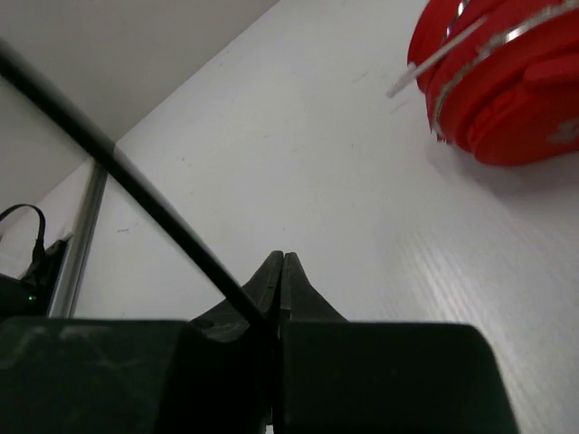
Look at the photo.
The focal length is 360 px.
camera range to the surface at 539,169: 0.177 m
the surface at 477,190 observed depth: 0.191 m
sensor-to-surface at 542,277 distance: 0.153 m
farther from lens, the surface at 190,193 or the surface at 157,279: The surface at 190,193
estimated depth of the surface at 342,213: 0.236 m
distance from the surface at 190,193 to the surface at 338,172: 0.177 m
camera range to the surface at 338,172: 0.259 m
